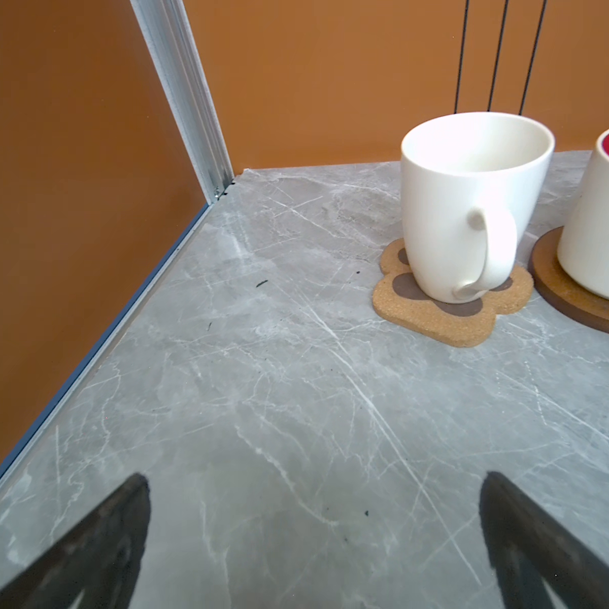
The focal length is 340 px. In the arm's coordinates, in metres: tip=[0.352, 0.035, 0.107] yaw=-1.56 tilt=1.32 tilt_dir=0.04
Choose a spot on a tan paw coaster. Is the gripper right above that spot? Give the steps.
Tan paw coaster: at (448, 318)
Going straight down, the gripper lands at: (339, 584)
Error right in the image ≈ 0.088 m
Error up in the image ≈ 0.137 m
Image right, in the arm's axes = (cos(yaw), sin(yaw)) = (cos(-1.56), sin(-1.56)) = (0.011, -1.000)
Image up, in the arm's axes = (-sin(yaw), cos(yaw)) = (1.000, 0.011)
Move = error right × image right + error up × image up = 0.088 × (0.011, -1.000) + 0.137 × (1.000, 0.011) = (0.138, -0.086) m
Target = tip + move = (0.352, 0.035) + (0.138, -0.086) = (0.490, -0.051) m
Distance to move = √(0.138² + (-0.086)²) = 0.163 m
Lined up (within 0.02 m)? 0.163 ≥ 0.02, so no
